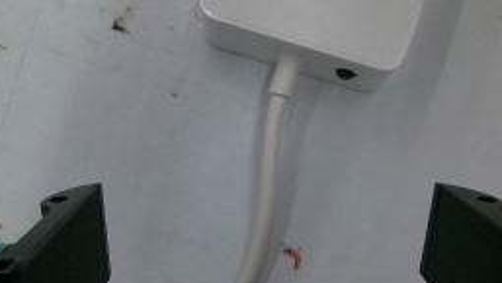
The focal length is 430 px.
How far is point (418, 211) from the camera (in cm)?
19.4
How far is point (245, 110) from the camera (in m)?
0.20
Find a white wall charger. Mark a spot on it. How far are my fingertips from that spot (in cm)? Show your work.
Where the fingertips would meet: at (264, 231), depth ≈ 11.4 cm
White wall charger: at (333, 16), depth ≈ 16.8 cm
Ahead = object depth - fingertip depth = 16.8 - 11.4 = 5.4 cm
Right of the fingertips ≈ 3.2 cm
Down from the fingertips ≈ -8.2 cm
Distance = sqrt(ahead^2 + right^2 + down^2) = sqrt(5.4^2 + 3.2^2 + (-8.2)^2) = 10.3 cm
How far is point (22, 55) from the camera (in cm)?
20.4
